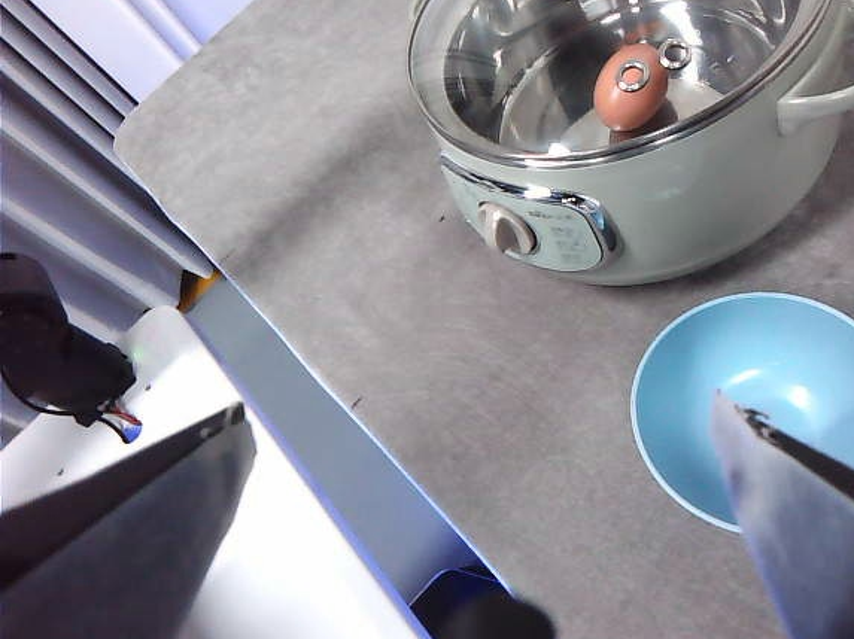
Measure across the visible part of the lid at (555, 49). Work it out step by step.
Real span: about 22.5 cm
Opposite edges: (410, 49), (798, 49)
Span in pixels = 798 - 410 = 388 px
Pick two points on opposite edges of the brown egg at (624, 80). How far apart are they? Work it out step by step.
Real span: about 4.3 cm
Opposite edges: (606, 62), (655, 111)
Span in pixels = sqrt((655 - 606)^2 + (111 - 62)^2) = 69 px
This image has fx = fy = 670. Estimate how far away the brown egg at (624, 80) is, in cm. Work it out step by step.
Distance from the camera = focal length * real span / span in pixels = 670 * 4.3 / 69 = 41.8 cm
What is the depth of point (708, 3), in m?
0.44
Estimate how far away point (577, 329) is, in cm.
43.5
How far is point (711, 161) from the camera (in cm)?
32.7
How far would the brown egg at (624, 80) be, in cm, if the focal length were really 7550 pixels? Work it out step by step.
Distance from the camera = focal length * real span / span in pixels = 7550 * 4.3 / 69 = 470.5 cm
